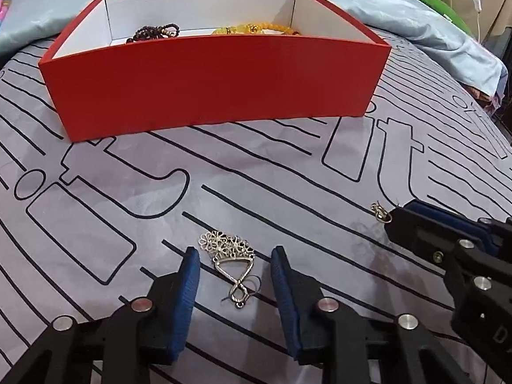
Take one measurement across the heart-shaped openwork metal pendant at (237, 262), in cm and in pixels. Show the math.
Physical size ≈ 2.0 cm
Edge pixels: (219, 272), (254, 254)
Size in pixels = √((254 − 219)² + (272 − 254)²) = 39 px
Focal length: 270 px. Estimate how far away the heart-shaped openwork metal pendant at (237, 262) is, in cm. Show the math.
Distance from the camera = focal length × physical size ÷ size in pixels = 270 × 2.0 ÷ 39 = 13.8 cm
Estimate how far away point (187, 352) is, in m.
0.101
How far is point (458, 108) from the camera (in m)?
0.231
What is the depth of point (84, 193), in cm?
14.4
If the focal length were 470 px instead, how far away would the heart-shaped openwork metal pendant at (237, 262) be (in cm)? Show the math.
Distance from the camera = focal length × physical size ÷ size in pixels = 470 × 2.0 ÷ 39 = 24.1 cm
